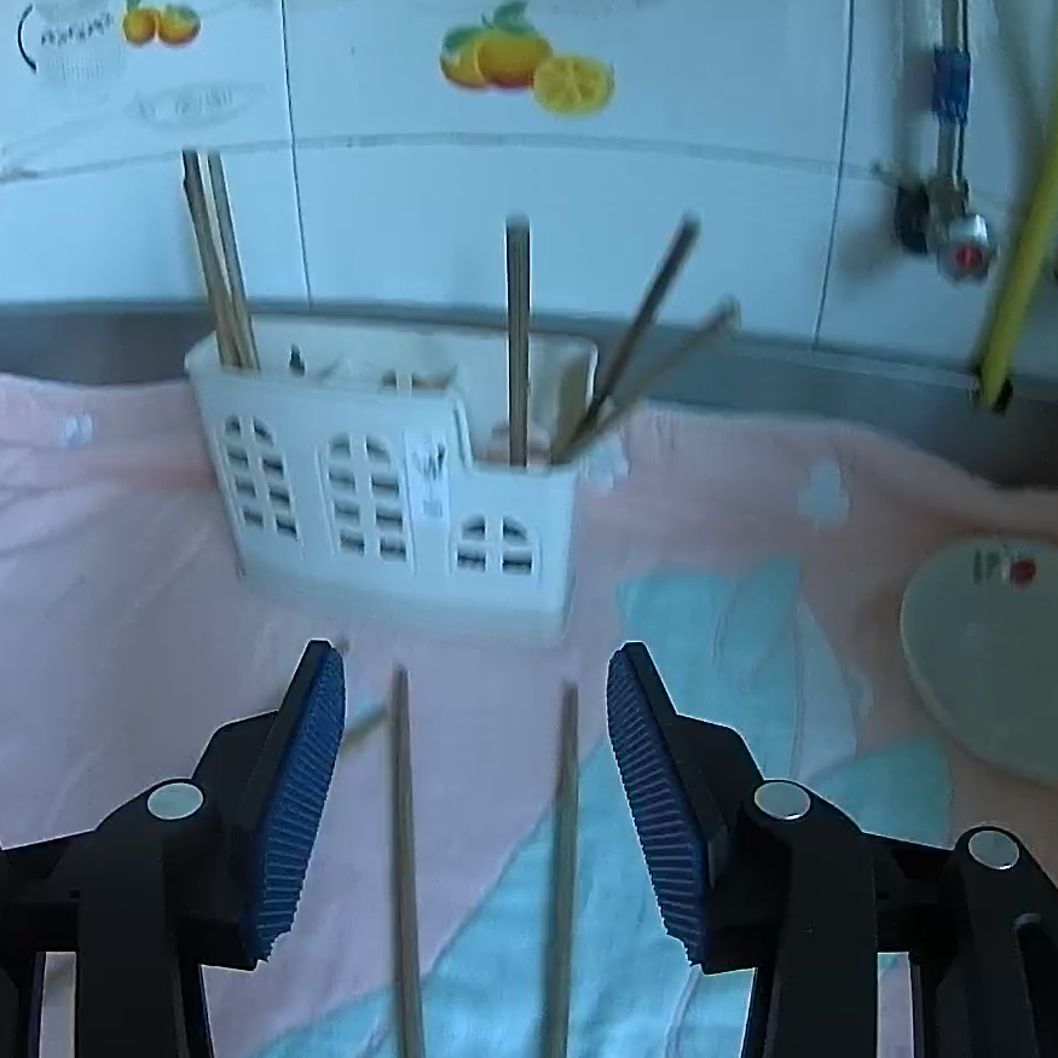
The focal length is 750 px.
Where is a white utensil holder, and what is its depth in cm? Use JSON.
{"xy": [366, 485], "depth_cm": 34.4}
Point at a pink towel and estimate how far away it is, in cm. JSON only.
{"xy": [71, 632], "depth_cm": 38.4}
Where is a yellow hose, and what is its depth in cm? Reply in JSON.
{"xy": [1039, 212], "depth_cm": 31.3}
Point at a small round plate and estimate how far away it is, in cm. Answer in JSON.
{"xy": [1039, 659], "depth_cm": 31.9}
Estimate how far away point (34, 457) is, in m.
0.532
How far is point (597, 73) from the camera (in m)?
0.365
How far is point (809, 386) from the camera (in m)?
0.406
